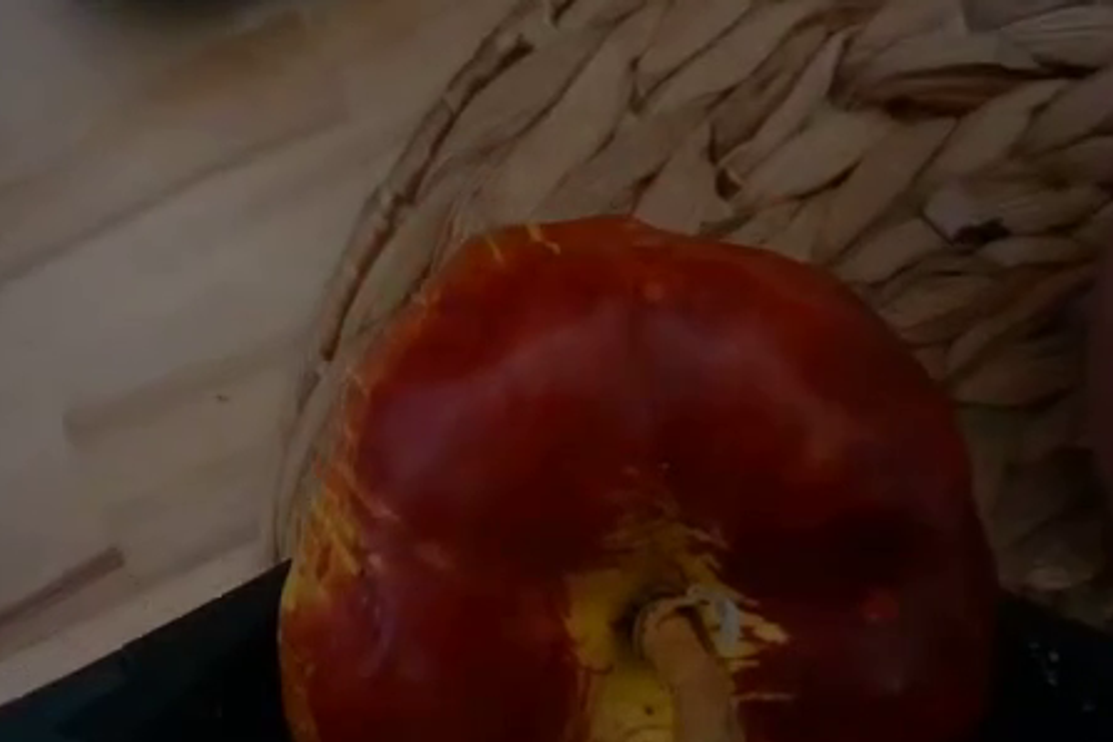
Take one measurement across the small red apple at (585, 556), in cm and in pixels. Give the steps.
Physical size: about 6.5 cm
Opposite edges: (295, 556), (992, 556)
Size in the image = 992 - 295 = 697 px
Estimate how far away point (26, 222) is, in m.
0.16
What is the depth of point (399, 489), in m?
0.07
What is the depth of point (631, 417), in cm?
6.6
